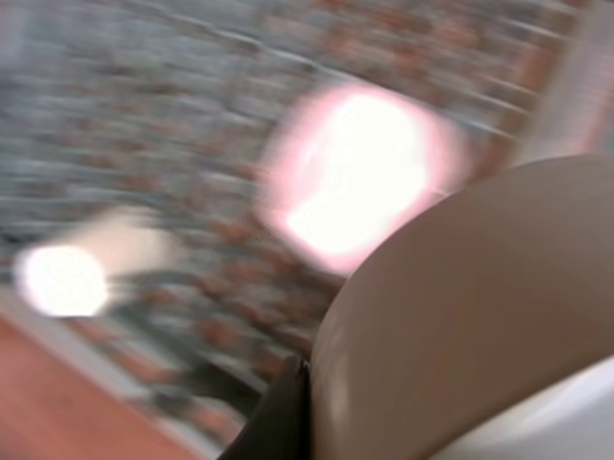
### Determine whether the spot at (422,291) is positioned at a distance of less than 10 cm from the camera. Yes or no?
Yes

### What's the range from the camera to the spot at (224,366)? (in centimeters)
Close to 35.8 cm.

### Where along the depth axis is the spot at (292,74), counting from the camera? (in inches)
Estimated at 13.1 in.

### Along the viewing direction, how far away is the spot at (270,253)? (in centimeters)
The spot at (270,253) sits about 34.4 cm away.

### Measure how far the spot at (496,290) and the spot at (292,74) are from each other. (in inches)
About 12.1 in, straight-line.

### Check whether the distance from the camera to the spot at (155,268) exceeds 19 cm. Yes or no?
Yes

